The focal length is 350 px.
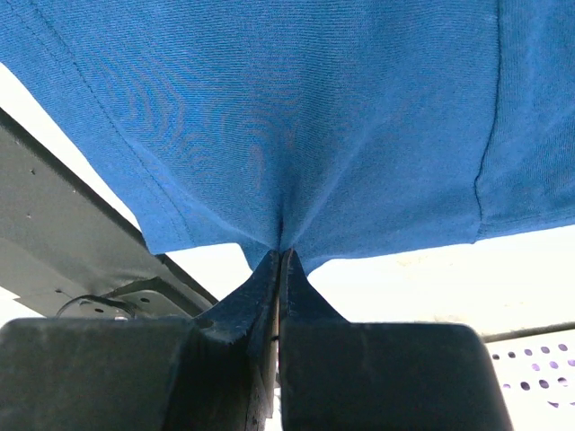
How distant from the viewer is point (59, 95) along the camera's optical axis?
0.435 ft

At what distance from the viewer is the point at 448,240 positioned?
0.183 m

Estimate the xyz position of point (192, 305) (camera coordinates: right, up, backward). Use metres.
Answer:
(-0.073, -0.066, -0.252)

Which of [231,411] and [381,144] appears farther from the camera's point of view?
[381,144]

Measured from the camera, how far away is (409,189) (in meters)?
0.156

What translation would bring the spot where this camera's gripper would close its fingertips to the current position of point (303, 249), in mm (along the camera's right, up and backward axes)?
(10, 0, -32)

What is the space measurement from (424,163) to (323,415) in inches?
5.28

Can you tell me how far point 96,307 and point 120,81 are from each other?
178 millimetres

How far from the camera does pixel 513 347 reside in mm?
264

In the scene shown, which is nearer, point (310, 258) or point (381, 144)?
point (381, 144)

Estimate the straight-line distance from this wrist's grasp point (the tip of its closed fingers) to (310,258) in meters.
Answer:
0.040

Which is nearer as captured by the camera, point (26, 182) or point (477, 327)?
point (26, 182)

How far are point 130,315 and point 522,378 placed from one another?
283 millimetres

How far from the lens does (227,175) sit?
0.153m

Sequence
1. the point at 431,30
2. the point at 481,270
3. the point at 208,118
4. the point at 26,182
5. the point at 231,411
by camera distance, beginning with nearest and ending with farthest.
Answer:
the point at 231,411, the point at 431,30, the point at 208,118, the point at 26,182, the point at 481,270

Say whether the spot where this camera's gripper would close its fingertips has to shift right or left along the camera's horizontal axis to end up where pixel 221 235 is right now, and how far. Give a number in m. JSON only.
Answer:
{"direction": "left", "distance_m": 0.034}

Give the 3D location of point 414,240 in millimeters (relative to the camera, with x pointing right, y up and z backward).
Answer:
(62, -14, -183)

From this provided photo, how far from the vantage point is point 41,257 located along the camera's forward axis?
0.210 meters

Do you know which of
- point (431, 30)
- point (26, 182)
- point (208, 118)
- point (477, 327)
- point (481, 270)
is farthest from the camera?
point (477, 327)

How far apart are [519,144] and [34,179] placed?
0.702ft

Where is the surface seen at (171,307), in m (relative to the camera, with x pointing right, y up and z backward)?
(-0.085, -0.065, -0.242)

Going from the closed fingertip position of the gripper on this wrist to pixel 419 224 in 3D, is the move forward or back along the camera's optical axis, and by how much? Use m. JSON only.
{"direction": "forward", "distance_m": 0.024}

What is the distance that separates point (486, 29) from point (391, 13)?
3.1 cm

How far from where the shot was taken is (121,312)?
0.808 ft

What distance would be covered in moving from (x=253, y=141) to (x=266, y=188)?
2.2 centimetres

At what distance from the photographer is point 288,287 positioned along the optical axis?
100 mm

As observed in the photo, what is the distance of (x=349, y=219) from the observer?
0.169 meters
